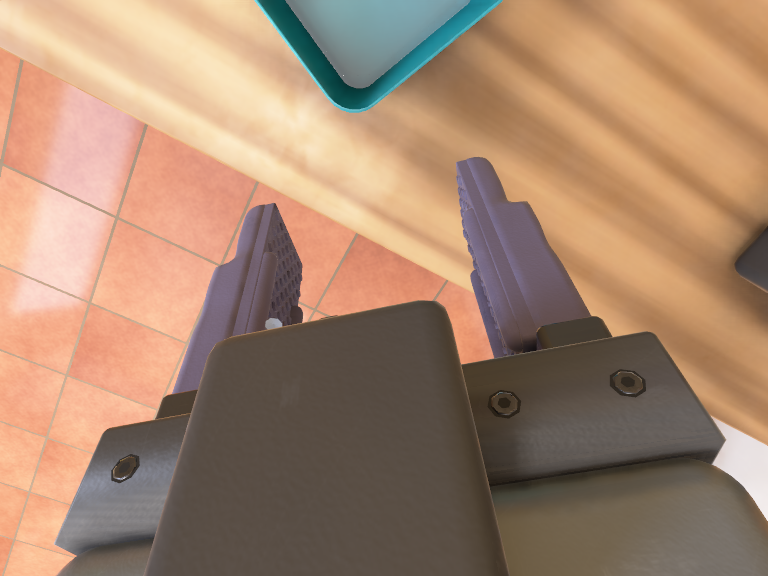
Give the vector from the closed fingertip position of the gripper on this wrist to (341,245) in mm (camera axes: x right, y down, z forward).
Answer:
(-117, -97, 1148)

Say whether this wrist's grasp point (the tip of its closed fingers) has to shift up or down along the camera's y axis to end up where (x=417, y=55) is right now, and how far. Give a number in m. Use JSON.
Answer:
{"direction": "up", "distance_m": 0.127}

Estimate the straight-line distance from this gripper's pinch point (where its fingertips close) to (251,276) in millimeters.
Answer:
51

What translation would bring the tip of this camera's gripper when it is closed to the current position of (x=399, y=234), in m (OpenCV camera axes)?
(0.017, -0.021, 0.234)

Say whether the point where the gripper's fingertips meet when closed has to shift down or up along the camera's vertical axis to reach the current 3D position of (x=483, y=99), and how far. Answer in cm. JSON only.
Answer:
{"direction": "up", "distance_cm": 11.8}

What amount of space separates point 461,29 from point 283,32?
103 mm

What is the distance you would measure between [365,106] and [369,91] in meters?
0.040

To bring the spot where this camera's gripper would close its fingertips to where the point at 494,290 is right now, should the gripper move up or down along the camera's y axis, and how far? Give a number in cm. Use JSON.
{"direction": "down", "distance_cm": 2.5}

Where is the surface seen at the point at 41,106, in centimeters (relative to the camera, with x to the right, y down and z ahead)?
(-84.8, -45.0, 113.7)

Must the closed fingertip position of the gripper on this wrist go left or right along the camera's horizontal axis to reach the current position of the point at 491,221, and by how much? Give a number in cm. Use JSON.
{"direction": "right", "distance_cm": 3.1}

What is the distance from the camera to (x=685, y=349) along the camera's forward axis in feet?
1.459

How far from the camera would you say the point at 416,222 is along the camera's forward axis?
15.20 inches

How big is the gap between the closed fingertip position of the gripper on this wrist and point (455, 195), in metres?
0.235

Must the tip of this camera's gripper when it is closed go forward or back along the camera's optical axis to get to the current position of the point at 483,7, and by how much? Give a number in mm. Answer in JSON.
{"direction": "forward", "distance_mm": 115}

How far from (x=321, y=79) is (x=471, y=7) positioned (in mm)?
110

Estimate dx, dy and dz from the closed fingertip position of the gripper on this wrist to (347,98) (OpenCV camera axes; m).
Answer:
(-0.020, -0.100, 0.145)

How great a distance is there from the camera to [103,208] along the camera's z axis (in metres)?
1.249

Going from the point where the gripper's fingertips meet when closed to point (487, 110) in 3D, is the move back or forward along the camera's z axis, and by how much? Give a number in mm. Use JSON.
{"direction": "forward", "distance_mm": 192}

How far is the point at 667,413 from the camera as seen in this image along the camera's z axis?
0.062 m

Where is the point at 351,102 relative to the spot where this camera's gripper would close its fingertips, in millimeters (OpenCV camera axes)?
(-17, -96, 140)
